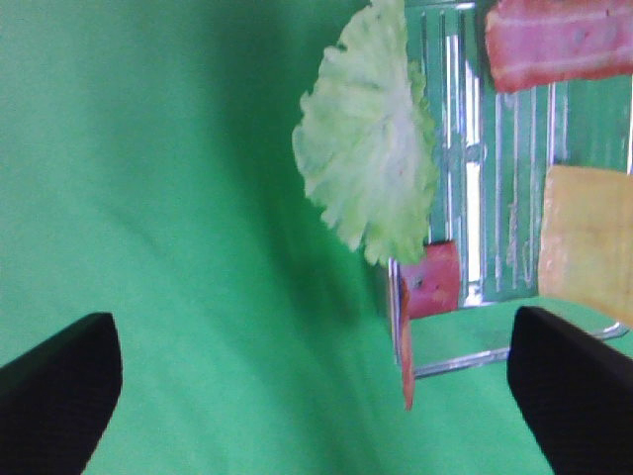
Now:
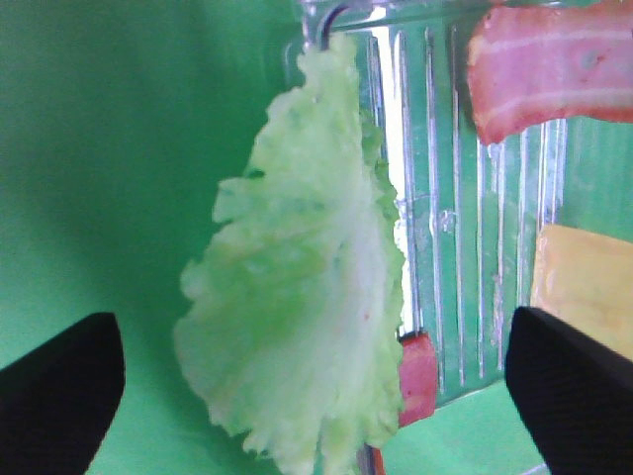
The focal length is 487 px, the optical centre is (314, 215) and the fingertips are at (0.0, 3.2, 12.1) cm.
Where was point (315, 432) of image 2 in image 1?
[362, 225]
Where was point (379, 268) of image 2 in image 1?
[412, 148]
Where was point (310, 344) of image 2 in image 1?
[363, 172]
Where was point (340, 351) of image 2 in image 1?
[382, 185]
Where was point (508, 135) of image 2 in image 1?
[519, 89]
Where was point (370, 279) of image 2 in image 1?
[405, 150]
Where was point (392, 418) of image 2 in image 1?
[414, 253]
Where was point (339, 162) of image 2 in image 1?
[389, 66]
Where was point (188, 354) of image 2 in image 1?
[298, 148]
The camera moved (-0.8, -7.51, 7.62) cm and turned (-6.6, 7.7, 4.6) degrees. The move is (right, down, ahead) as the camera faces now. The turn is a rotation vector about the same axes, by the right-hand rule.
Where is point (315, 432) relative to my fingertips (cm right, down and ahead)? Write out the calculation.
Match in image 1: (362, 225)
Lens distortion: small
Without the rotation = (362, 225) rotated by (6.6, -7.7, -4.6) degrees = (295, 168)
Parallax in y = 168 - 432 = -264 px
Pixels from centre = 168 - 215 = -47 px
Depth = (focal length · move down - pixels from centre · move ahead) / parallax = (487 · (-7.51) - (-47) · 7.62) / (-264) = (-3657.37 - (-358.14)) / (-264) = -3299.23 / (-264) = 12.5 cm
Right of the camera = (x - centre x) · depth / focal length = (315 - 314) · 12.5 / 487 = 0.0 cm
Down from the camera = (y - centre y) · depth / focal length = (432 - 215) · 12.5 / 487 = 5.6 cm
From the fingertips = (right, down, depth) - fingertips = (0.0, 5.6, 12.5) - (0.0, 3.2, 12.1) = (0.0, 2.4, 0.4) cm
If I closed now, would that point be between the fingertips? no
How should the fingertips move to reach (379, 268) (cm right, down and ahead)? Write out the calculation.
Match in image 1: (412, 148)
Lens distortion: small
Without the rotation = (412, 148) rotated by (6.6, -7.7, -4.6) degrees = (339, 86)
Parallax in y = 86 - 268 = -182 px
Pixels from centre = 86 - 215 = -129 px
Depth = (focal length · move down - pixels from centre · move ahead) / parallax = (487 · (-7.51) - (-129) · 7.62) / (-182) = (-3657.37 - (-982.98)) / (-182) = -2674.39 / (-182) = 14.7 cm
Right of the camera = (x - centre x) · depth / focal length = (379 - 314) · 14.7 / 487 = 2.0 cm
Down from the camera = (y - centre y) · depth / focal length = (268 - 215) · 14.7 / 487 = 1.6 cm
From the fingertips = (right, down, depth) - fingertips = (2.0, 1.6, 14.7) - (0.0, 3.2, 12.1) = (2.0, -1.6, 2.6) cm
If I closed now, would that point be between the fingertips? no
